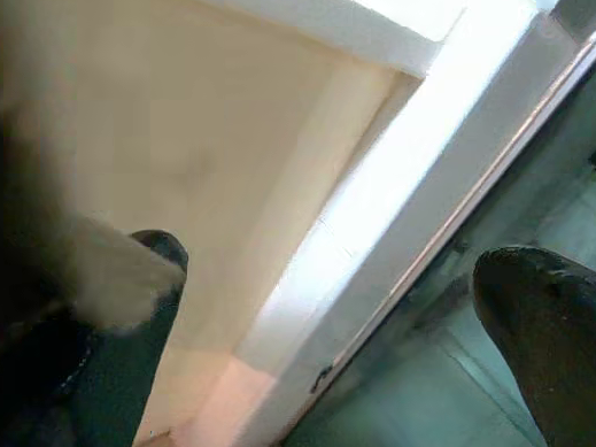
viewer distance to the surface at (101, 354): 61 millimeters
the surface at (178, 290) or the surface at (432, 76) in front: The surface at (178, 290)
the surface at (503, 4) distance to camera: 391 millimeters
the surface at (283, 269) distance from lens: 620 millimeters
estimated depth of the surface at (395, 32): 391 millimeters
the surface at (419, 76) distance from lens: 442 millimeters
